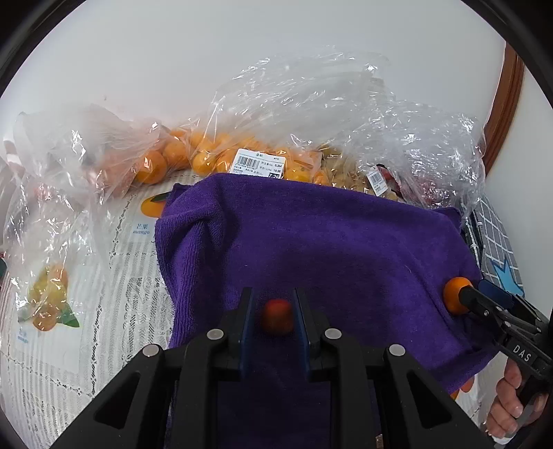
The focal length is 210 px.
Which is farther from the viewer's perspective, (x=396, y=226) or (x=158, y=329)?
(x=396, y=226)

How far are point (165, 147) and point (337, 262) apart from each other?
0.23m

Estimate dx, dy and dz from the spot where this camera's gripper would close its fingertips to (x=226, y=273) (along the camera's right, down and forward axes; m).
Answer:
(-0.035, -0.009, 0.028)

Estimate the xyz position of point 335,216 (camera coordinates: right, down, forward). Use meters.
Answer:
(0.066, -0.024, 0.216)

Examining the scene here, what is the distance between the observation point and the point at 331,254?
0.627ft

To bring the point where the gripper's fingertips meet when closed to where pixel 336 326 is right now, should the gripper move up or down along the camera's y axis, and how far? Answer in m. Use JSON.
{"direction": "down", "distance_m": 0.031}

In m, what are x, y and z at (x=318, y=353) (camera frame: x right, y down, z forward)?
(0.017, 0.043, 0.070)

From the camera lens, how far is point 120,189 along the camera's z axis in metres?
0.16

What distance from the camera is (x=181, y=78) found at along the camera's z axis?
21.3cm

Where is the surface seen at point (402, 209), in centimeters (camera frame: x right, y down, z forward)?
(15.8, -3.7, 22.4)

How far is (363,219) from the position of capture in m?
0.22

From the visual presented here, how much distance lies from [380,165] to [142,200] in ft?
1.00

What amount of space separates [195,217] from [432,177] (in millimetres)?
345

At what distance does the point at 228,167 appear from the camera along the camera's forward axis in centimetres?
22.5

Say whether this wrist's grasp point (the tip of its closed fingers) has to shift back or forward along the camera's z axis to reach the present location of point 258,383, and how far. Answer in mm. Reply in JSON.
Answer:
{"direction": "back", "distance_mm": 22}

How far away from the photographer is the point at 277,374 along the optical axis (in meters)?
0.12

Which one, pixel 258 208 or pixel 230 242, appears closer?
pixel 230 242

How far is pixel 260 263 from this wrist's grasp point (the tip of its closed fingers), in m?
0.04

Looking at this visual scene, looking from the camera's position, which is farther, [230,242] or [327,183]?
[327,183]

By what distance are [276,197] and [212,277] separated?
0.10 m

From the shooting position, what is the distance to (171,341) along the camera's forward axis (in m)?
0.09

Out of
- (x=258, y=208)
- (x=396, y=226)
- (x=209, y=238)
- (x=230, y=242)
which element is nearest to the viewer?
(x=209, y=238)

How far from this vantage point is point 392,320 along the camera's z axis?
155mm

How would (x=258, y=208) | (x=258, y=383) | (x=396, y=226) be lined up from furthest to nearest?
(x=396, y=226)
(x=258, y=208)
(x=258, y=383)

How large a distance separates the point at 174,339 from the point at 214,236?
82 millimetres

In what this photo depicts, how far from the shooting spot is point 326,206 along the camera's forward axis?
0.21 metres

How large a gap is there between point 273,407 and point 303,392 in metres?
0.02
